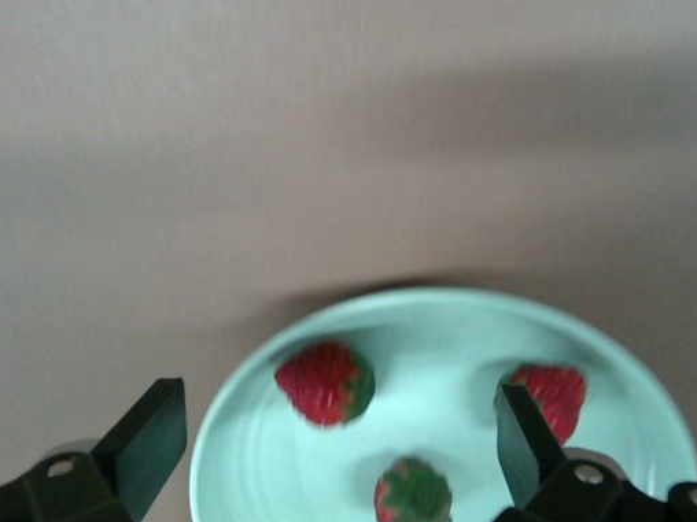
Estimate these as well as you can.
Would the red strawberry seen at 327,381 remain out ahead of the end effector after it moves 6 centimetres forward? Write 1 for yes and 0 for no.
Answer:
0
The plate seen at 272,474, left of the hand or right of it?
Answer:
left
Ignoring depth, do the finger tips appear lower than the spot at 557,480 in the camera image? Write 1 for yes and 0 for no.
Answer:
0
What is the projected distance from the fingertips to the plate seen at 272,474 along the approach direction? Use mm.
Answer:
65
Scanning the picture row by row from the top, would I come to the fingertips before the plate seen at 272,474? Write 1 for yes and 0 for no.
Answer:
1
